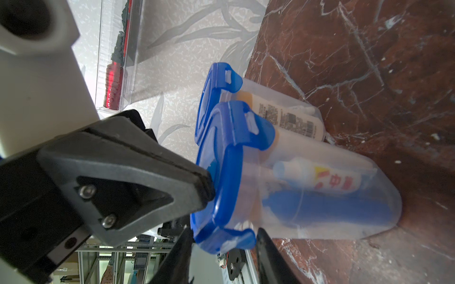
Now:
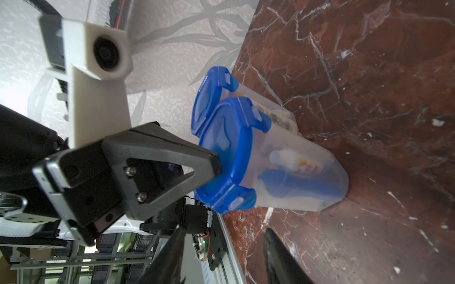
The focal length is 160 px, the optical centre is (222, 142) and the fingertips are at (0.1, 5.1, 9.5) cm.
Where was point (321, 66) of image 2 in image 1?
[356, 44]
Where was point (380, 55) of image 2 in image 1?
[452, 15]
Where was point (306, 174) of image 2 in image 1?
[333, 189]
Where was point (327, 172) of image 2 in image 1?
[367, 187]
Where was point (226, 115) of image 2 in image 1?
[218, 125]
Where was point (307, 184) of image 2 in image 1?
[337, 206]
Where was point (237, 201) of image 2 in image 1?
[228, 244]
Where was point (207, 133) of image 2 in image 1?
[204, 144]
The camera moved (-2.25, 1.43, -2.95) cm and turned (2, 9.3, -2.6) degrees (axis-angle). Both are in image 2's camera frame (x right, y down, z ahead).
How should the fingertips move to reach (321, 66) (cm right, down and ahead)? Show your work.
In image 1: (356, 44)
Lens distortion: small
Corrected for the turn = (356, 44) rotated by (-2, -9.3, 2.6) degrees = (318, 66)
Shift in x = 318 − 321 = -3 px, too small to triangulate
Estimated depth ≈ 23.6 cm
Right of the camera ≈ 14.7 cm
Down from the camera ≈ -10.5 cm
From the fingertips = (right, down, depth) − fingertips = (14.7, -10.5, 23.6) − (0.1, 5.1, 9.5) = (14.6, -15.6, 14.1) cm
Is that point where the fingertips would close? no
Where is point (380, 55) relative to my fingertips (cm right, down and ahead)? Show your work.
In image 1: (452, 15)
Lens distortion: small, but non-square pixels can throw off triangulation
Estimated depth ≈ 17.4 cm
Right of the camera ≈ 17.3 cm
Down from the camera ≈ -8.9 cm
From the fingertips = (right, down, depth) − fingertips = (17.3, -8.9, 17.4) − (0.1, 5.1, 9.5) = (17.2, -14.0, 7.9) cm
Is that point where the fingertips would close? no
